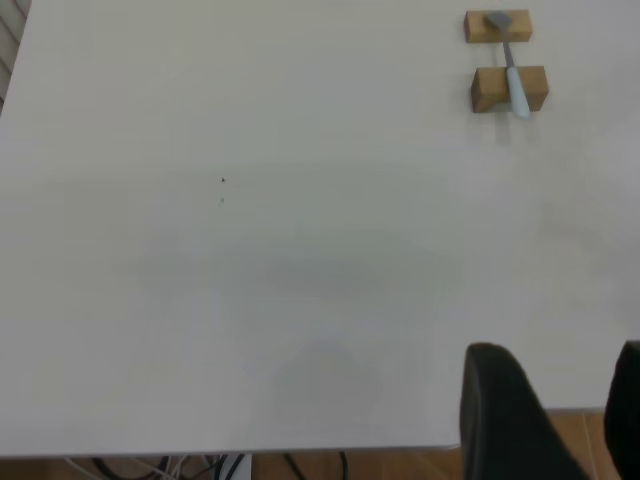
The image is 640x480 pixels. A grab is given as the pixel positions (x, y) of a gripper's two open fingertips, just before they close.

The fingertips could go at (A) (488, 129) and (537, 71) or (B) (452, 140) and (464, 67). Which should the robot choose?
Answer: A

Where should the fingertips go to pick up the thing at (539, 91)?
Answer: [[458, 95], [548, 120]]

